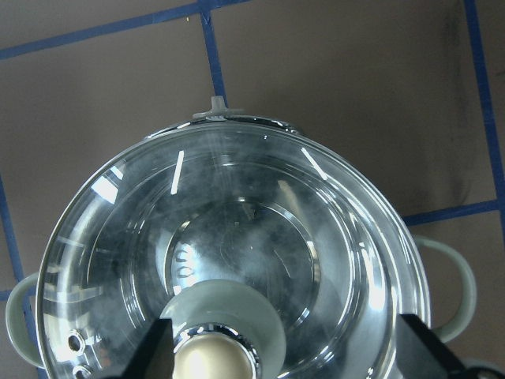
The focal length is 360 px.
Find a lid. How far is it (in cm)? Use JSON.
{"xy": [229, 197], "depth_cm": 30.3}
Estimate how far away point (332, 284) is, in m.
0.299
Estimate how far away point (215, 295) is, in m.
0.194
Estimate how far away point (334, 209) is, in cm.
27.2
